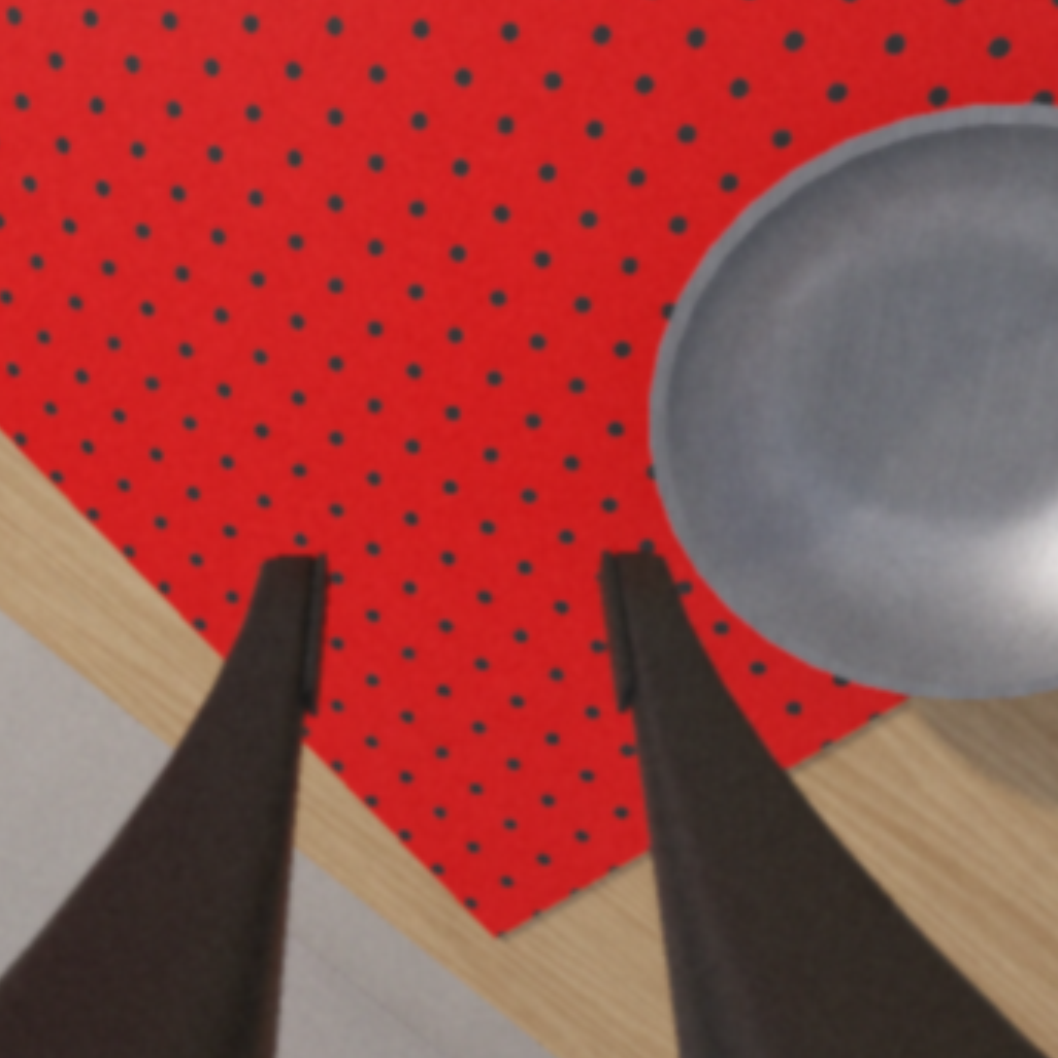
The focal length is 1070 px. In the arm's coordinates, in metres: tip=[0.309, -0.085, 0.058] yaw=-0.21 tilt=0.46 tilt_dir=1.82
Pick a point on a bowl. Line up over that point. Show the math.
Bowl: at (991, 400)
Where the gripper would land: (569, 303)
Gap right in the picture ≈ 0.085 m
Gap up in the picture ≈ -0.015 m
Picture right, in the arm's axes = (cos(yaw), sin(yaw)) = (cos(-0.21), sin(-0.21)) = (0.978, -0.208)
Picture up, in the arm's axes = (-sin(yaw), cos(yaw)) = (0.208, 0.978)
Move = gap right × picture right + gap up × picture up = 0.085 × (0.978, -0.208) + (-0.015) × (0.208, 0.978) = (0.080, -0.032) m
Target = tip + move = (0.309, -0.085) + (0.080, -0.032) = (0.389, -0.117) m
Length of the move = √(0.080² + (-0.032)²) = 0.086 m
Lined up before the move (within 0.02 m)? 0.086 ≥ 0.02, so no
